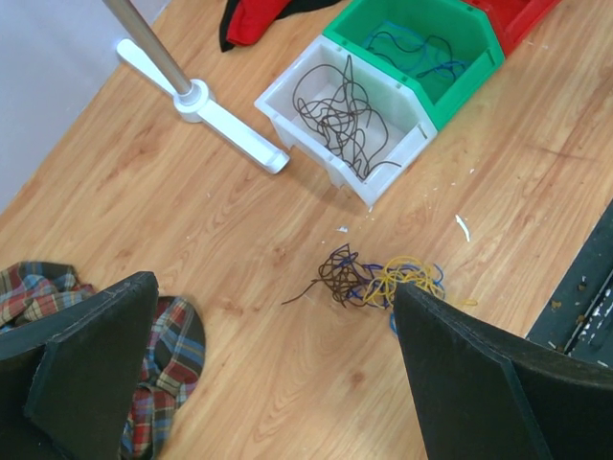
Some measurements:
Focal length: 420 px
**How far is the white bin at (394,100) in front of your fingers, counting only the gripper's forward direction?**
345mm

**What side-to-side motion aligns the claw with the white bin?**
Right 131mm

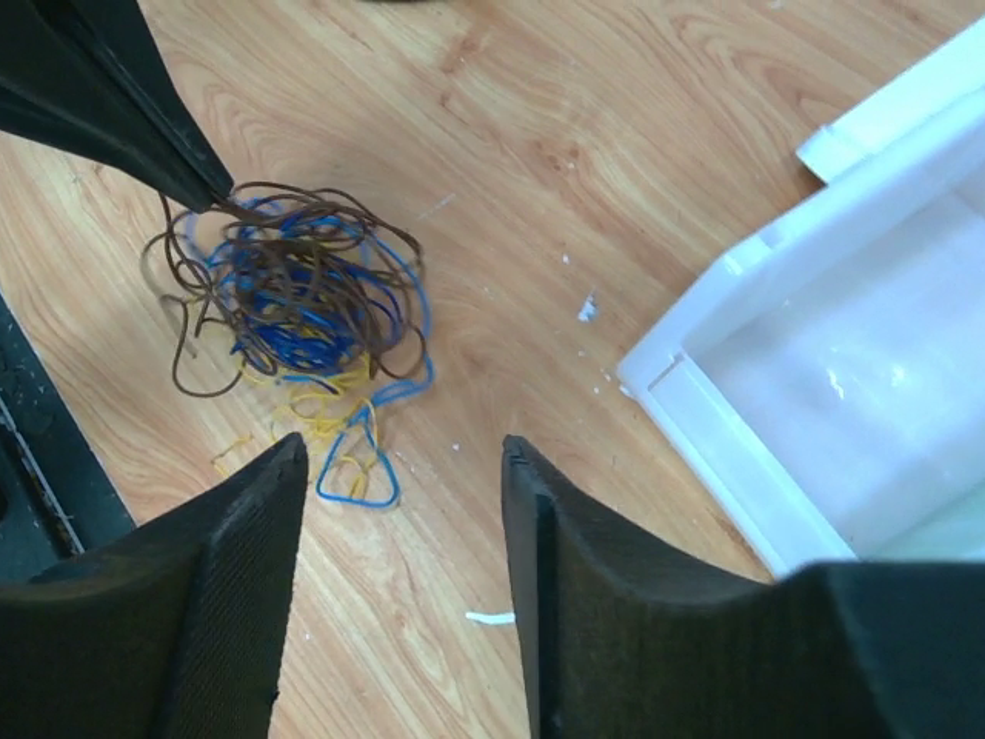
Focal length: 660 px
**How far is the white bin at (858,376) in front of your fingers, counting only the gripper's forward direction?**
90mm

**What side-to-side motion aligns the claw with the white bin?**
Right 180mm

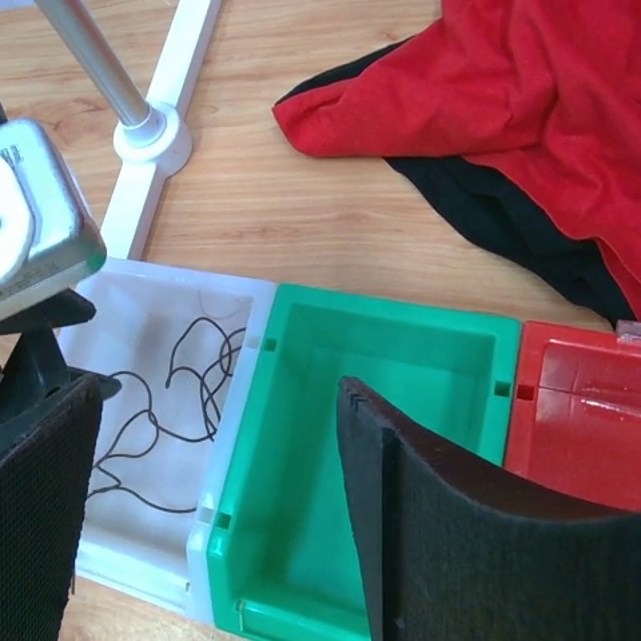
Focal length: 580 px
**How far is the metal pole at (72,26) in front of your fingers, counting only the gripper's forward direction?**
270mm

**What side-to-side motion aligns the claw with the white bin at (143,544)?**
Left 55mm

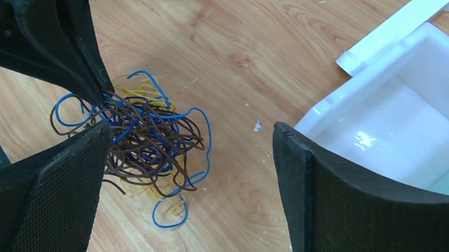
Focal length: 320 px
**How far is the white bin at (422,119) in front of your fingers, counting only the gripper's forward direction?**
107mm

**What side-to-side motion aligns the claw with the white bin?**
Right 230mm

